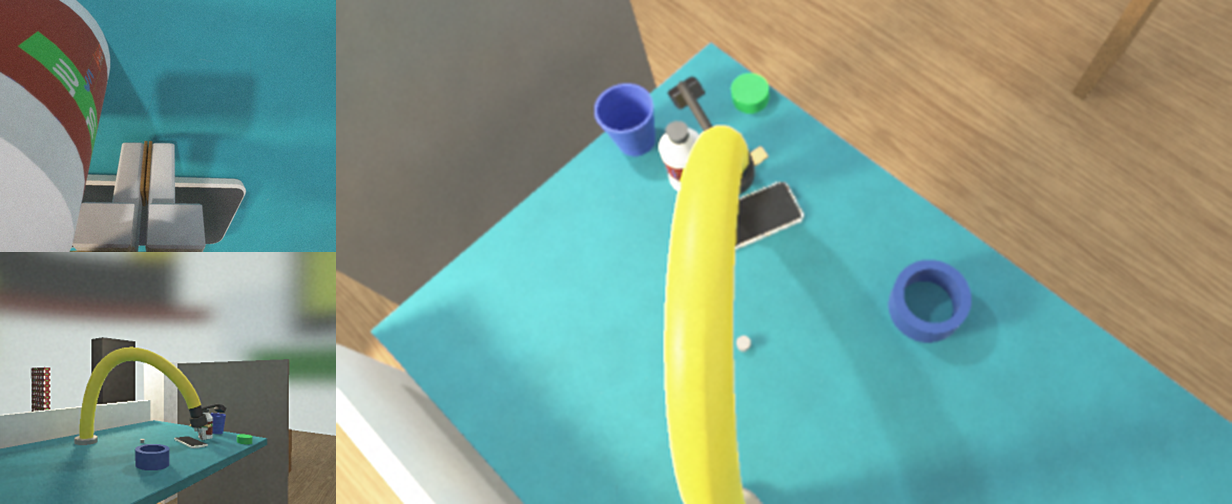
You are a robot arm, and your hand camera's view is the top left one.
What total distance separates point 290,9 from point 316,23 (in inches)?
0.63

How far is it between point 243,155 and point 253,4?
9.1cm

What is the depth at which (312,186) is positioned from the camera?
186 millimetres

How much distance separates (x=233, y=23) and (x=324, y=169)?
13.3cm

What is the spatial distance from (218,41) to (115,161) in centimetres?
9.0

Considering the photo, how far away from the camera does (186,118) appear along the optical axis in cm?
13.6

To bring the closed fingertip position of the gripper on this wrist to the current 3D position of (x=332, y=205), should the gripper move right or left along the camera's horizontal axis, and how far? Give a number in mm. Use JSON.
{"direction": "right", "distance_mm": 151}

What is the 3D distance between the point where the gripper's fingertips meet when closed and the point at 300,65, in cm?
9.2

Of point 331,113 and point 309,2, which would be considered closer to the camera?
point 309,2

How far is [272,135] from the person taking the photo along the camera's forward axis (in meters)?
0.151

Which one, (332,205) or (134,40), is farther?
(332,205)

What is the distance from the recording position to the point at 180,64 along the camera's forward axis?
11.8 centimetres

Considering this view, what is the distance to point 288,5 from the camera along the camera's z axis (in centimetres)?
10.8

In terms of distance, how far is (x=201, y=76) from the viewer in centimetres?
12.2

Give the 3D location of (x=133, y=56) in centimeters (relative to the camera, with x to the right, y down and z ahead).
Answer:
(-1.6, -3.3, 11.3)

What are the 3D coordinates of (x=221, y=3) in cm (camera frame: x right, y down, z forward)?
(2.3, -5.3, 10.4)

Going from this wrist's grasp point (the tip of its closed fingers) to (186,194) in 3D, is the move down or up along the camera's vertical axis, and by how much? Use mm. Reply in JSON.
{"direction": "down", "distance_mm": 32}

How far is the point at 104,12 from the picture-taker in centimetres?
10.1

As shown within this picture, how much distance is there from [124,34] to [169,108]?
0.044 m

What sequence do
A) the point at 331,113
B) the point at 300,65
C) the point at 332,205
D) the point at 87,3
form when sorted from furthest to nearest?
the point at 332,205 > the point at 331,113 > the point at 300,65 > the point at 87,3

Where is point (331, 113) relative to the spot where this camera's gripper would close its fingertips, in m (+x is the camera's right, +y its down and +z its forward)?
(0.110, -0.021, 0.010)

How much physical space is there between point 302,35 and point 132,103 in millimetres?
90

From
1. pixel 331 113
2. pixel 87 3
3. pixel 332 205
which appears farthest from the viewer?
pixel 332 205

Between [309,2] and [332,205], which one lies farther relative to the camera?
[332,205]

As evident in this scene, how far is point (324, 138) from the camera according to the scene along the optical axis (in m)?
0.158

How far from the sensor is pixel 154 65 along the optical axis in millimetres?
116

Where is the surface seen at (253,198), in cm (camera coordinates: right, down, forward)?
(6.6, 5.6, 18.6)
